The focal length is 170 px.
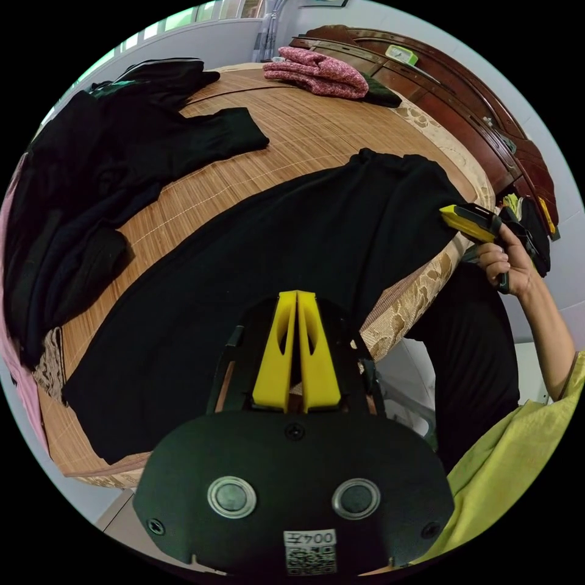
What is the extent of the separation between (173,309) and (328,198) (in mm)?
297

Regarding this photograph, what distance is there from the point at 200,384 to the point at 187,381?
0.018m

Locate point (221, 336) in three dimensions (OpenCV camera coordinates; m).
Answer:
(-0.092, 0.049, 0.203)

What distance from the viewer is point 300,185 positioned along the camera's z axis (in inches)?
10.38

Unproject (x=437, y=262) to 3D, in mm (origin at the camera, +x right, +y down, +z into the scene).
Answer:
(319, -79, 300)

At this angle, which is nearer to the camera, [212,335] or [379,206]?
[212,335]

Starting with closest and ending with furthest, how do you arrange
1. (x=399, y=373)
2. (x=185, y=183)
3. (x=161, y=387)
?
(x=161, y=387) → (x=185, y=183) → (x=399, y=373)

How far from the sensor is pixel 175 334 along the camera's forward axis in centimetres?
19.3

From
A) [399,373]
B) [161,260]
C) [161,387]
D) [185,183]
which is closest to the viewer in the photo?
[161,387]

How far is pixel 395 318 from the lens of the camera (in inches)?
10.04

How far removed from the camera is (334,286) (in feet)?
0.790

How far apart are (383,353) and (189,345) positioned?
0.961 ft

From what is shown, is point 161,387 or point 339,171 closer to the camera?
point 161,387

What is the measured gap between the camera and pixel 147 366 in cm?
17.5

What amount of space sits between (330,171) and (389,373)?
3.983ft

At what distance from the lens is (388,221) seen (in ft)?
0.935

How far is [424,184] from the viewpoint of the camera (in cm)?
34.0

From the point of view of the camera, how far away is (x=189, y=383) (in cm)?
18.3

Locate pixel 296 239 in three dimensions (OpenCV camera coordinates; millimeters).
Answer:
(3, -86, 243)

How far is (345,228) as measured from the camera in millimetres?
263

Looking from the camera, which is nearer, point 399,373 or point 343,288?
point 343,288

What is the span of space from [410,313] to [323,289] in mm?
176

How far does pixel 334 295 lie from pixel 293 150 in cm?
34.1
